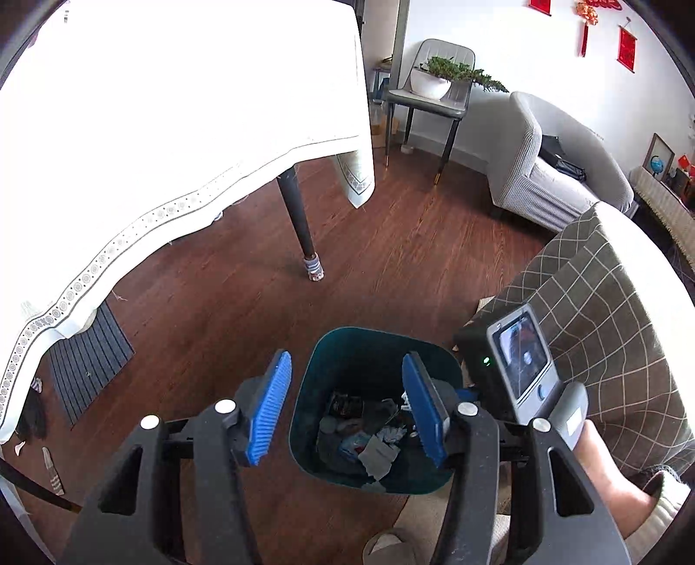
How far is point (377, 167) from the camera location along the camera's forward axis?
137.0 centimetres

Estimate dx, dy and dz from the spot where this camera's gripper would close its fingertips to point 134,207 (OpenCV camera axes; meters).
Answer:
(-0.217, -0.117, 0.071)

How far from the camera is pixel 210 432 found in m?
0.07

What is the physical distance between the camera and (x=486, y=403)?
14.8 cm

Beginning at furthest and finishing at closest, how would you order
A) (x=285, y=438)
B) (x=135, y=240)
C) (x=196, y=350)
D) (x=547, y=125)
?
(x=547, y=125), (x=196, y=350), (x=285, y=438), (x=135, y=240)

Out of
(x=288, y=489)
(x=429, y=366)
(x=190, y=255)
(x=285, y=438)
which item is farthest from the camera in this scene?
(x=190, y=255)

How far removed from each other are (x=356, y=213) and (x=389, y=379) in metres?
0.74

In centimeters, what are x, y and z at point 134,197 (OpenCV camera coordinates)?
(-21.3, -9.1, 19.6)

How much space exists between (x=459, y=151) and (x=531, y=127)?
821 mm

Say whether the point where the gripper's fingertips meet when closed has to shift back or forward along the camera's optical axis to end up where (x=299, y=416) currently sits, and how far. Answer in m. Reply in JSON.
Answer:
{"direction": "forward", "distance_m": 0.202}

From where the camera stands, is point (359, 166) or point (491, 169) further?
point (491, 169)

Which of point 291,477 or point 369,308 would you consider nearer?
point 291,477

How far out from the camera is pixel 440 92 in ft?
3.48

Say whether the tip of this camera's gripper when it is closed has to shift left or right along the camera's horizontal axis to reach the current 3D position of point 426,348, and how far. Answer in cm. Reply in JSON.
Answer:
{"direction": "right", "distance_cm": 12.3}

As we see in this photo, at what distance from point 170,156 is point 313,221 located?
0.82 m

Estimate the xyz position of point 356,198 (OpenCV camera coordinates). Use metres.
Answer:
(0.025, -0.196, 0.562)

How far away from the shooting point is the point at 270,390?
9.4cm

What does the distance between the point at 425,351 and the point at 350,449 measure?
11.29 inches

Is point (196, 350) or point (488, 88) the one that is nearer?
point (196, 350)

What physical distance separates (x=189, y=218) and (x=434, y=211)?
107.4 cm

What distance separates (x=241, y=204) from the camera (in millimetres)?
1062

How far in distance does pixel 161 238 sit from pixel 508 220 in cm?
142.1

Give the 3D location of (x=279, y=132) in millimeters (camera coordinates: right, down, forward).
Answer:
(-93, -221, 326)

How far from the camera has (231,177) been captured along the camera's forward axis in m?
0.28

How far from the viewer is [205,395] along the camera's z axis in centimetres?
55.7

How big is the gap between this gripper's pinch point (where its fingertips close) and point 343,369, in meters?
0.37

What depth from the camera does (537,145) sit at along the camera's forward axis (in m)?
0.74
